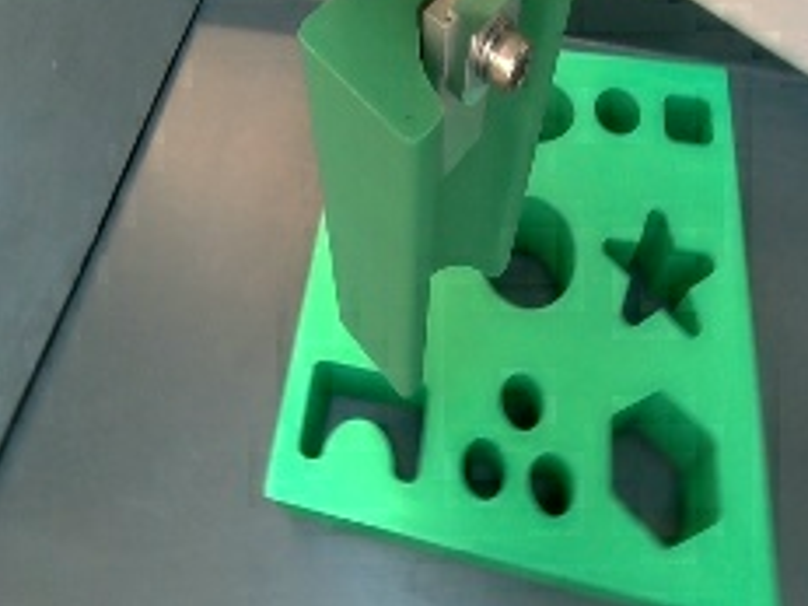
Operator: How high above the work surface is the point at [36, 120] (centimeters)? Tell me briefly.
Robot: Its height is 4.5 cm.
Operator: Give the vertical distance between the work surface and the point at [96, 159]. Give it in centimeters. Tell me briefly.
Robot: Its height is 1.5 cm.
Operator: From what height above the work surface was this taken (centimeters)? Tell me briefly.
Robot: The camera is at 32.0 cm.
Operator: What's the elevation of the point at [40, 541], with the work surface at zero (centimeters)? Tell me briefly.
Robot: It's 0.0 cm up.
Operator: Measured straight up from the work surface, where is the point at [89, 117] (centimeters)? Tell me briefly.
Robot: It's 2.5 cm up.
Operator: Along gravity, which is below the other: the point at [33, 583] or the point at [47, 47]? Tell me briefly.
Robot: It's the point at [33, 583].
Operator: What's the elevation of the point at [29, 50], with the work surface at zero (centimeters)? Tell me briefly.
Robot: It's 6.0 cm up.
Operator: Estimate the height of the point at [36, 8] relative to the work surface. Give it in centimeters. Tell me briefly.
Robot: Its height is 6.5 cm.
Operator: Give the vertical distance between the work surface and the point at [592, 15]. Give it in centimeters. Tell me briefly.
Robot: Its height is 1.6 cm.
